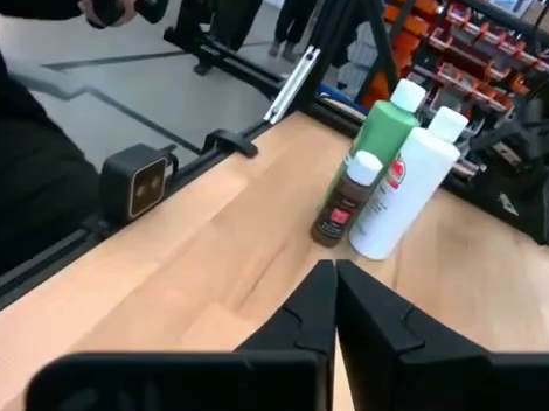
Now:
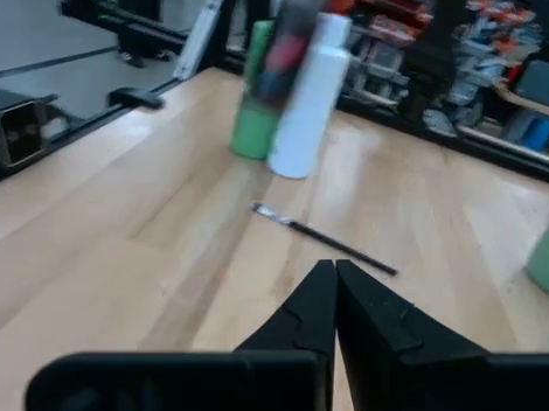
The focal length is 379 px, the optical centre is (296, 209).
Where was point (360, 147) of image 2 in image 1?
[436, 219]
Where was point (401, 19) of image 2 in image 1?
[468, 70]
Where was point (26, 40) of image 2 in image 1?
[104, 34]
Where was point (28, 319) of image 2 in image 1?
hidden
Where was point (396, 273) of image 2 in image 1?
hidden
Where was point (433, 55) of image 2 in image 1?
[523, 138]
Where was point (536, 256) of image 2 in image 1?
out of view
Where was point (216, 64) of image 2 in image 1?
[302, 109]
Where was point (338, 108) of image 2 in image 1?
hidden
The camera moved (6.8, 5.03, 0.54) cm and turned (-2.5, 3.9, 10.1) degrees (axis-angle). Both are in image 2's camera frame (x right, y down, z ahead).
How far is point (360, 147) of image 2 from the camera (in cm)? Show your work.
Same point in image 1: (436, 219)
Lens distortion: small
Without the rotation = (436, 219) rotated by (2.5, -3.9, -10.1) degrees = (406, 181)
Disparity in x = 406 - 360 = 46 px
Pixels from centre = 406 - 296 = 110 px
Depth = (focal length * move right - pixels from centre * move ahead) / disparity = (379 * 6.8 - 110 * 0.54) / 46 = (2577.2 - 59.4) / 46 = 2517.8 / 46 = 54.7 cm
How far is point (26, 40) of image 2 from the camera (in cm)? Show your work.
Same point in image 1: (104, 34)
Lens distortion: small
Without the rotation = (104, 34) rotated by (2.5, -3.9, -10.1) degrees = (35, 47)
Disparity in x = 35 - 26 = 9 px, too small to triangulate
Depth ≈ 264.6 cm
